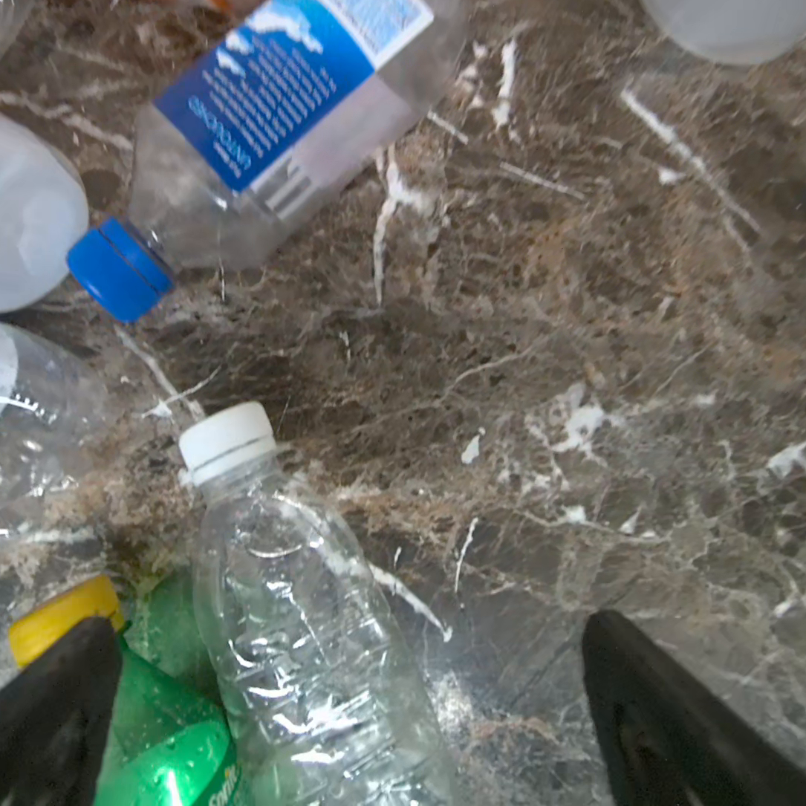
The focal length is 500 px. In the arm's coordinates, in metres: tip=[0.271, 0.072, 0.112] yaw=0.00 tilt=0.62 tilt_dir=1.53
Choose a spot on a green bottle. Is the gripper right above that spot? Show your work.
Green bottle: pixel (170, 755)
Going straight down, the gripper lands at: (337, 537)
Offset right in the picture: about -0.052 m
Offset up in the picture: about -0.054 m
Picture right, in the arm's axes = (cos(yaw), sin(yaw)) = (cos(0.00), sin(0.00)) = (1.000, 0.000)
Picture up, in the arm's axes = (-sin(yaw), cos(yaw)) = (0.000, 1.000)
Move = offset right * picture right + offset up * picture up = -0.052 * (1.000, 0.000) + (-0.054) * (0.000, 1.000) = (-0.052, -0.054) m
New position = tip + move = (0.271, 0.072) + (-0.052, -0.054) = (0.219, 0.018) m
Distance to move = sqrt((-0.052)^2 + (-0.054)^2) = 0.075 m
Lined up (within 0.02 m)? 0.075 >= 0.02, so no
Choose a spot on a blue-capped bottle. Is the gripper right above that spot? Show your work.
Blue-capped bottle: pixel (333, 67)
Going straight down, the gripper lands at: (337, 537)
Offset right in the picture: about -0.003 m
Offset up in the picture: about 0.145 m
Picture right, in the arm's axes = (cos(yaw), sin(yaw)) = (cos(0.00), sin(0.00)) = (1.000, 0.000)
Picture up, in the arm's axes = (-sin(yaw), cos(yaw)) = (0.000, 1.000)
Move = offset right * picture right + offset up * picture up = -0.003 * (1.000, 0.000) + 0.145 * (0.000, 1.000) = (-0.003, 0.145) m
New position = tip + move = (0.271, 0.072) + (-0.003, 0.145) = (0.268, 0.217) m
Distance to move = sqrt((-0.003)^2 + 0.145^2) = 0.145 m
Lined up (within 0.02 m)? 0.145 >= 0.02, so no
